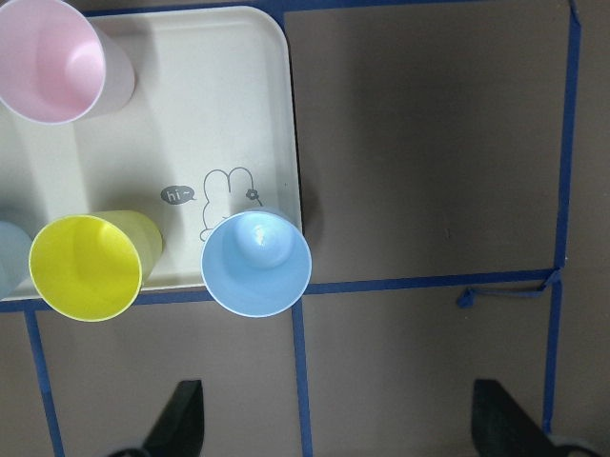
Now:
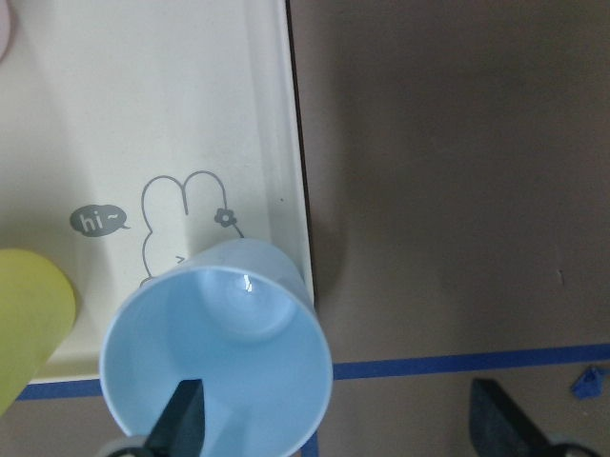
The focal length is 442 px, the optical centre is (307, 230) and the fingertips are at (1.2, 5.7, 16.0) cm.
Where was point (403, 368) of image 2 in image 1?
[355, 287]
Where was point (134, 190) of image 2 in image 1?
[200, 178]
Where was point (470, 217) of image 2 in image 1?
[396, 196]
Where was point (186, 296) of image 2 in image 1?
[230, 238]
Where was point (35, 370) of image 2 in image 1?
[143, 282]
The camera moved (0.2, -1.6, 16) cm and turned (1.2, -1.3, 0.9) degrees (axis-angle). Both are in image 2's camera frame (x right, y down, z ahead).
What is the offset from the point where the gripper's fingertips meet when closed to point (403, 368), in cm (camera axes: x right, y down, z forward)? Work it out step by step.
Same point in image 1: (355, 287)
Lens distortion: small
With the camera's turn undone = (355, 287) rotated by (-1.2, 1.3, -0.9) degrees = (366, 296)
Shift in y = 296 - 368 = -72 px
Pixels from centre = 296 - 230 = 66 px
Depth = (focal length * move down - pixels from centre * move ahead) / shift = (442 * (-1.6) - 66 * 16) / (-72) = (-707.2 - 1056) / (-72) = -1763.2 / (-72) = 24.5 cm
Right of the camera = (x - centre x) * depth / focal length = (403 - 307) * 24.5 / 442 = 5.3 cm
Down from the camera = (y - centre y) * depth / focal length = (368 - 230) * 24.5 / 442 = 7.6 cm
Offset = (right, down, depth) - fingertips = (5.3, 7.6, 24.5) - (1.2, 5.7, 16.0) = (4.1, 1.9, 8.5) cm
Would the fingertips close on that exact spot? no
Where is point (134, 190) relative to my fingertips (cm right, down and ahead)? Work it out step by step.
Same point in image 1: (200, 178)
Lens distortion: small
With the camera's turn undone = (200, 178) rotated by (-1.2, 1.3, -0.9) degrees = (210, 189)
Shift in x = 210 - 134 = 76 px
Pixels from centre = 210 - 307 = -97 px
Depth = (focal length * move right - pixels from centre * move ahead) / shift = (442 * 0.2 - (-97) * 16) / 76 = (88.4 - (-1552)) / 76 = 1640.4 / 76 = 21.6 cm
Right of the camera = (x - centre x) * depth / focal length = (134 - 307) * 21.6 / 442 = -8.5 cm
Down from the camera = (y - centre y) * depth / focal length = (190 - 230) * 21.6 / 442 = -2.0 cm
Offset = (right, down, depth) - fingertips = (-8.5, -2.0, 21.6) - (1.2, 5.7, 16.0) = (-9.7, -7.7, 5.6) cm
Would the fingertips close on that exact spot? no
